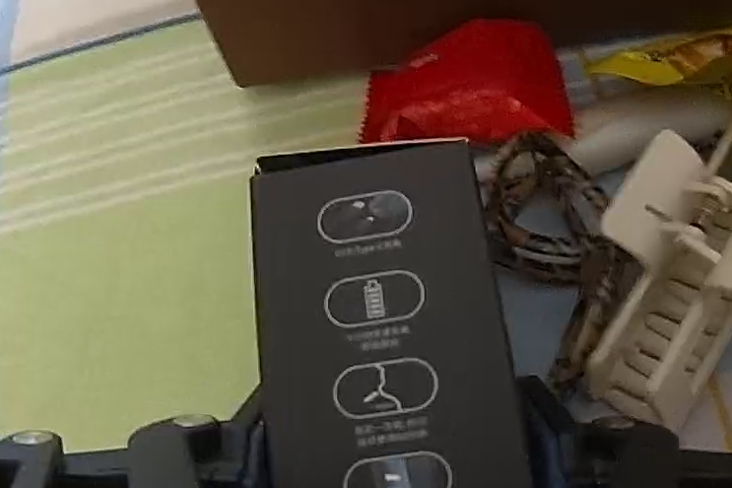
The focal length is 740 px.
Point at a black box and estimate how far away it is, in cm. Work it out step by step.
Position in the image: (388, 390)
Edges: (262, 385), (510, 362)
Apparent span = √((510 - 262)² + (385 - 362)²) = 249 px
Real span ≈ 4.1 cm
Depth = focal length × real span / apparent span = 740 × 4.1 / 249 = 12.2 cm
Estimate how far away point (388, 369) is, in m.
0.116
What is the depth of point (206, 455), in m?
0.103
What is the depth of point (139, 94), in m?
0.254
